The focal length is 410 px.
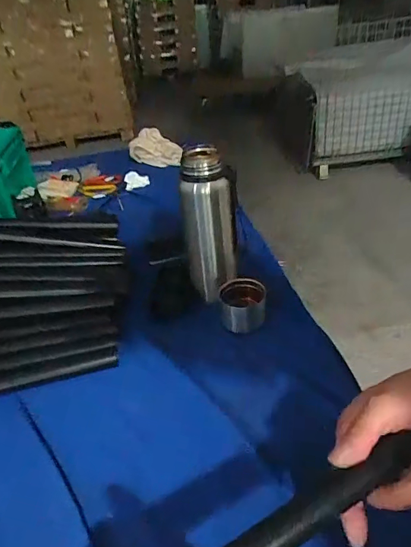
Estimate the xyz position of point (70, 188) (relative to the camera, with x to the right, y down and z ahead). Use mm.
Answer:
(-336, -211, 1020)

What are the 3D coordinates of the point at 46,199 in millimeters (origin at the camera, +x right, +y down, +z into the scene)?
(-376, -176, 969)

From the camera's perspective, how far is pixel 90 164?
1.183m

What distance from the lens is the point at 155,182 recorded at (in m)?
1.033

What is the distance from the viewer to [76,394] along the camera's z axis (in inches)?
19.05

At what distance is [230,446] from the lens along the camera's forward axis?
408mm

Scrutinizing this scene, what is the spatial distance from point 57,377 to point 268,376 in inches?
10.15

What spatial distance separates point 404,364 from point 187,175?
1.338m

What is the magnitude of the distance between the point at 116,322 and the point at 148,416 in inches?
6.20

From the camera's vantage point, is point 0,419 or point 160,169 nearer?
point 0,419

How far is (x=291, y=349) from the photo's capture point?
504mm

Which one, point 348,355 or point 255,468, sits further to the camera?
point 348,355

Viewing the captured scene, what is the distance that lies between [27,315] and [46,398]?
138 millimetres

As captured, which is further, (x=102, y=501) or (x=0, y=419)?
(x=0, y=419)

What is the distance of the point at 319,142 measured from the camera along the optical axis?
2.731 meters

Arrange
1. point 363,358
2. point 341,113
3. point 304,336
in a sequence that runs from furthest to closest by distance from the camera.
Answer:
point 341,113 → point 363,358 → point 304,336

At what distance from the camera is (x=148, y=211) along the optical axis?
888 millimetres

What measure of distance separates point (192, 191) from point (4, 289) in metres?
0.301

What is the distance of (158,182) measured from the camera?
103.7 cm

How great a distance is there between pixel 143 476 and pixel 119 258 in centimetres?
36.8

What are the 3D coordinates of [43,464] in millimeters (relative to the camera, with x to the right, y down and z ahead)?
(-166, 197, 421)

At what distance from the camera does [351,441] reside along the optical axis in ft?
1.012

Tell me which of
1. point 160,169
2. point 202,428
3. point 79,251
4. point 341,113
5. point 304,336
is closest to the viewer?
point 202,428
